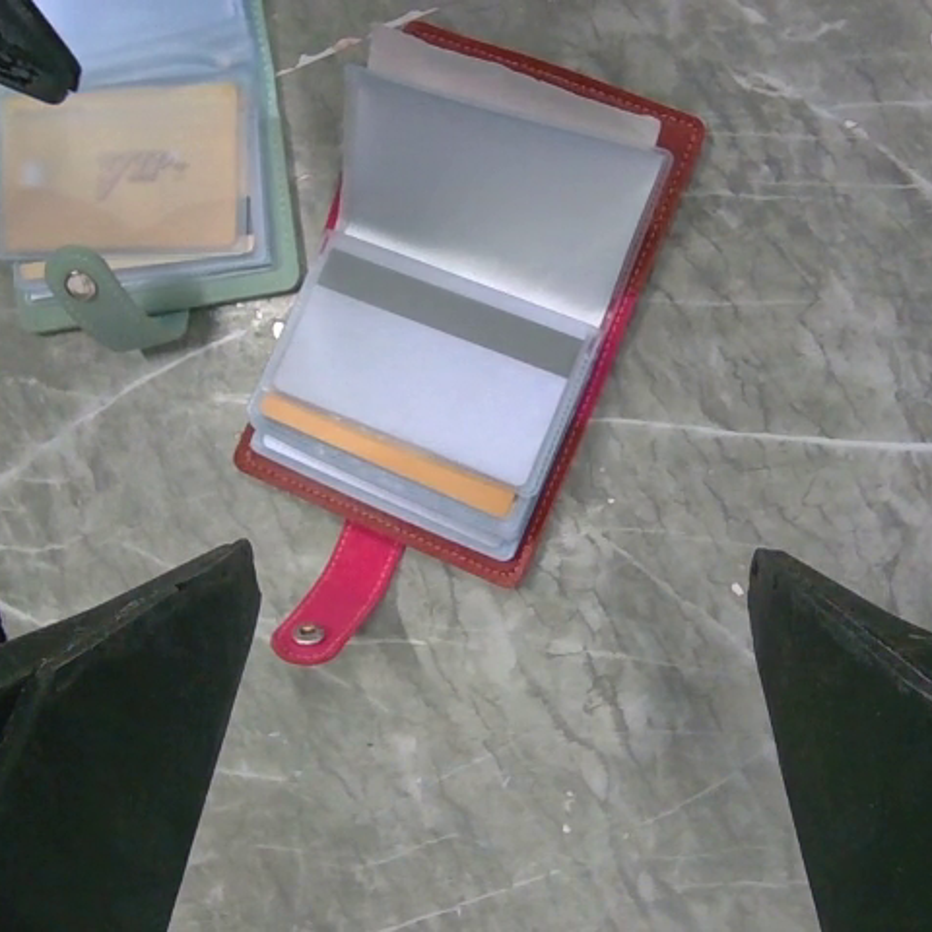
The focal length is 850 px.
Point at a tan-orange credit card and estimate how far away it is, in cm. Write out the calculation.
Position in the image: (123, 160)
Endpoints: (121, 89), (124, 251)
Apparent size = √((124 − 121)² + (251 − 89)²) = 162 px
Real size ≈ 5.5 cm
Distance from the camera = focal length × real size / apparent size = 850 × 5.5 / 162 = 28.9 cm
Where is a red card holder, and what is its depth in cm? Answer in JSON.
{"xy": [334, 610], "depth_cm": 26.5}
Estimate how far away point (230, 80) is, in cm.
27.8
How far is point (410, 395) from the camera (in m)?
0.258
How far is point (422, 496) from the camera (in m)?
0.260
